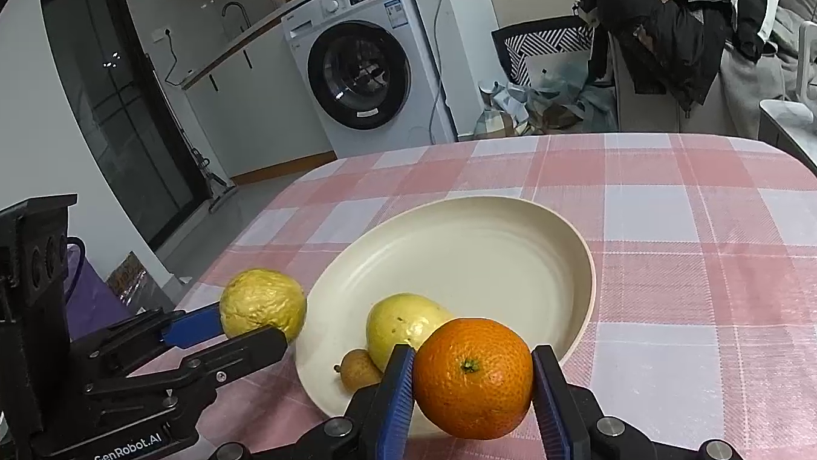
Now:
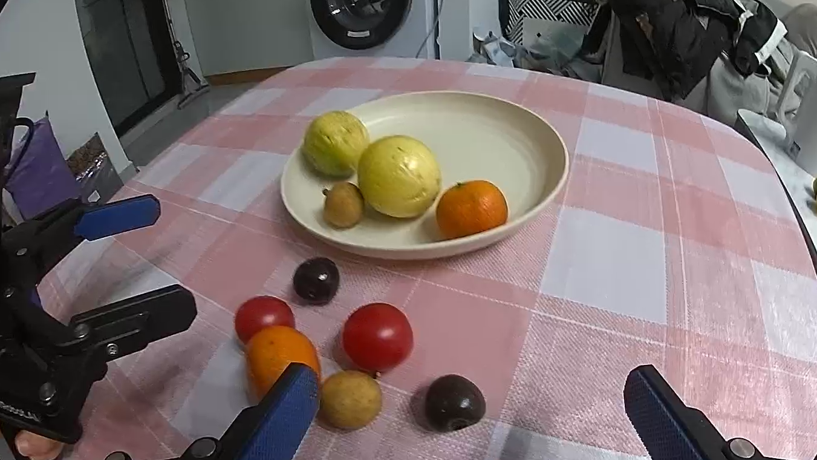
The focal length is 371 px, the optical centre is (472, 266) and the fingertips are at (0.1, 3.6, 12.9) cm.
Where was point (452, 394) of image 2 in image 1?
out of view
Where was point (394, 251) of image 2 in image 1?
[418, 435]
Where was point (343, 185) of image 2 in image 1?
[355, 355]
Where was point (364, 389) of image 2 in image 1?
out of view
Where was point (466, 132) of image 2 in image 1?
[481, 242]
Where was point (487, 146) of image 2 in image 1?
[506, 257]
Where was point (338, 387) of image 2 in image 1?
out of view
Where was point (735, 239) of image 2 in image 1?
[794, 303]
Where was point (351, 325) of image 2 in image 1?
out of view
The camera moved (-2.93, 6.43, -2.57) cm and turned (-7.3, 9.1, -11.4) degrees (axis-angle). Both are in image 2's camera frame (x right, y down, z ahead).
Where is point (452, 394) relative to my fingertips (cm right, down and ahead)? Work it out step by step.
In image 1: out of view, so can't triangulate
Estimated depth ≈ 15.1 cm
Right of the camera ≈ -0.8 cm
Down from the camera ≈ 5.4 cm
Offset = (right, down, depth) - fingertips = (-0.8, 5.4, 15.1) - (0.1, 3.6, 12.9) = (-0.9, 1.8, 2.2) cm
If I closed now, would that point be between the fingertips? no
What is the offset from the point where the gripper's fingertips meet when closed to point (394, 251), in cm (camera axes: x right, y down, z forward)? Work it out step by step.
In image 1: (418, 435)
Lens distortion: too large to triangulate
Estimated depth ≈ 19.2 cm
Right of the camera = (x - centre x) × depth / focal length = (394 - 472) × 19.2 / 371 = -4.0 cm
Down from the camera = (y - centre y) × depth / focal length = (251 - 266) × 19.2 / 371 = -0.8 cm
Offset = (right, down, depth) - fingertips = (-4.0, -0.8, 19.2) - (0.1, 3.6, 12.9) = (-4.1, -4.4, 6.3) cm
If I closed now, would that point be between the fingertips? no
